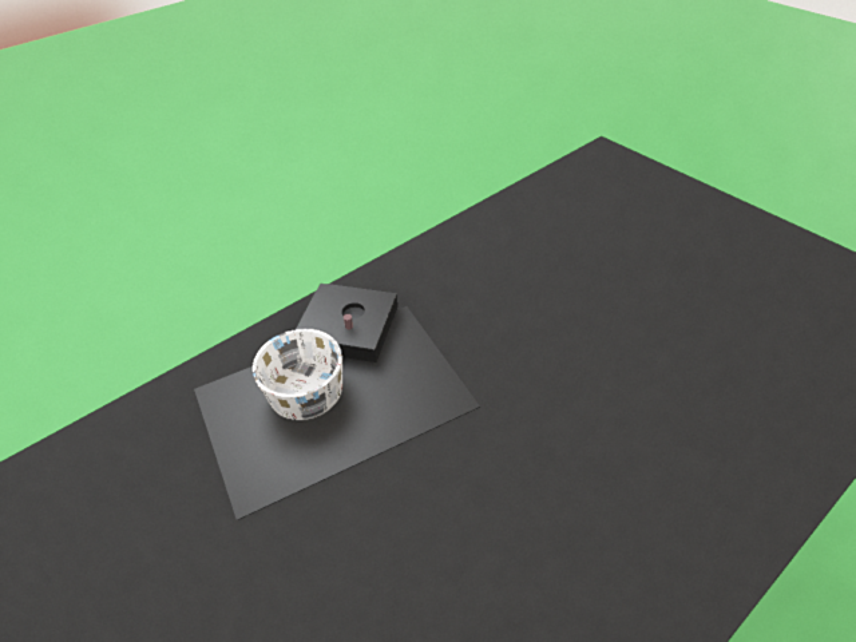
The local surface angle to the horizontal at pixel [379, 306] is 0°.
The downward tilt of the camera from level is 46°.
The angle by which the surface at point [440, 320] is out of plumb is 90°.
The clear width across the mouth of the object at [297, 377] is 4.6 inches.
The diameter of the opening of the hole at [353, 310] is 1.5 inches.
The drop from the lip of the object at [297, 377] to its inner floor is 2.4 inches.
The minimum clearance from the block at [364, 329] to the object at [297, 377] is 0.5 inches.
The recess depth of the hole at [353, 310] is 0.4 inches.
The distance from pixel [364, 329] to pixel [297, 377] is 4.9 inches.
